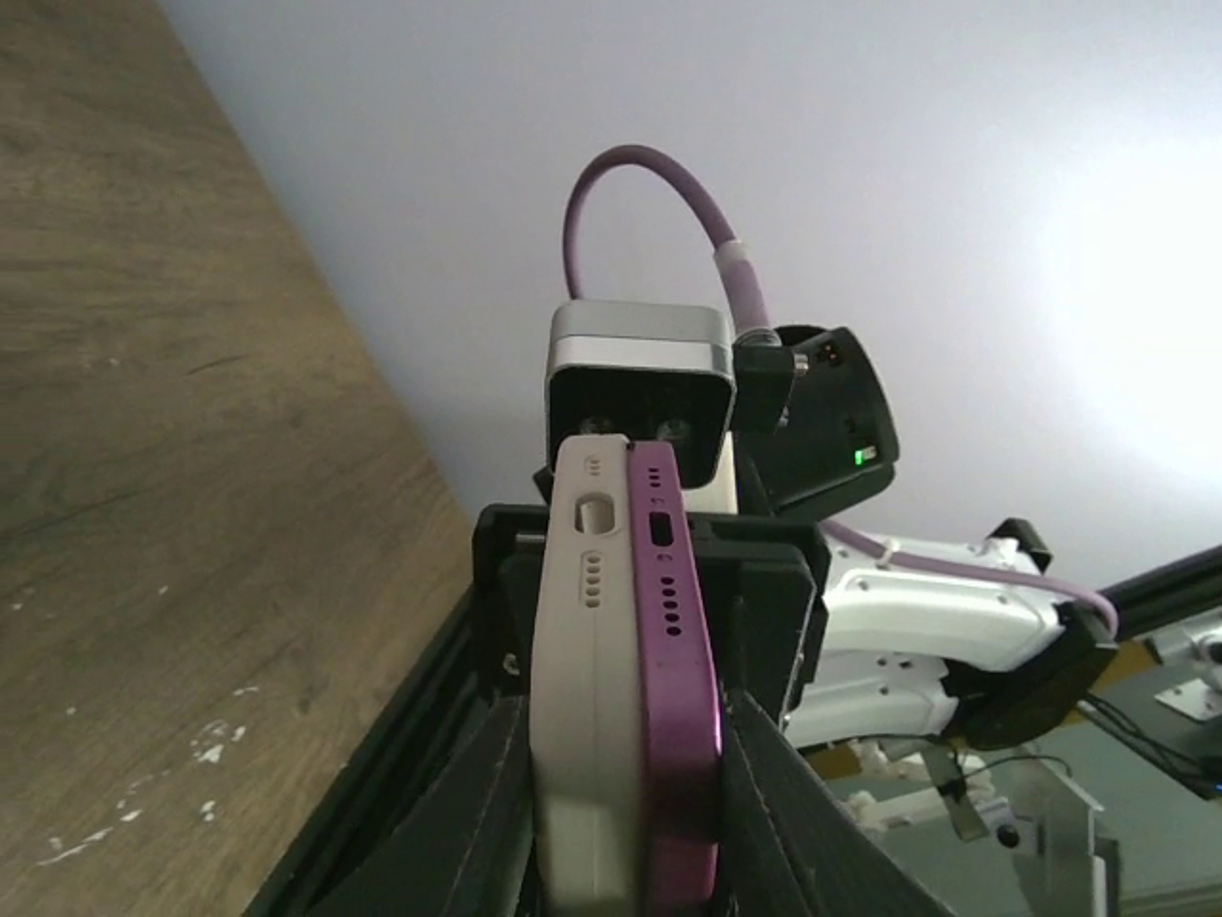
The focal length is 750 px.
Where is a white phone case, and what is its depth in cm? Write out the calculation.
Pixel: (587, 650)
Opposite edges: (531, 676), (638, 676)
Apparent size = 638 - 531 = 107 px
True size ≈ 1.2 cm
Distance from the camera = focal length · true size / apparent size = 750 · 1.2 / 107 = 8.4 cm
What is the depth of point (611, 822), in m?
0.079
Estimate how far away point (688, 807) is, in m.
0.079
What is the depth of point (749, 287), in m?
0.203
